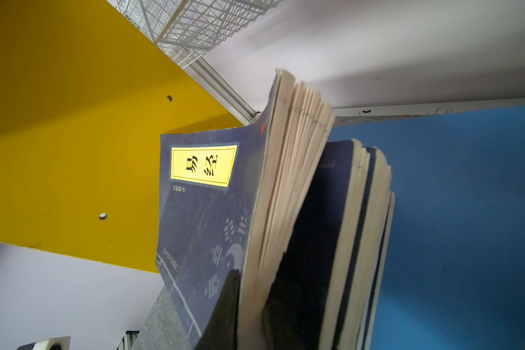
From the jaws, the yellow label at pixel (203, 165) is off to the left as seen in the photo.
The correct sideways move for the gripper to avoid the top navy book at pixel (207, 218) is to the right.
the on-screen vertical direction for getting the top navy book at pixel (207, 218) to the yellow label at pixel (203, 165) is up
